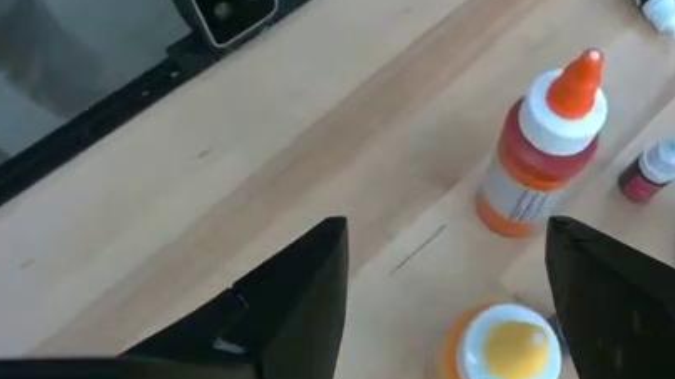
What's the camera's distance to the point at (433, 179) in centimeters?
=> Roughly 26.9 cm.
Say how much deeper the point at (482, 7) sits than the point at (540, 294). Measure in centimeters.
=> 6.7 cm behind.
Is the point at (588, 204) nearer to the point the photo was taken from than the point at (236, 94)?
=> yes
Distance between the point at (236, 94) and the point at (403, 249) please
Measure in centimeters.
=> approx 12.3 cm
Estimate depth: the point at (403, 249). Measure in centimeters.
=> 25.6 cm, roughly.
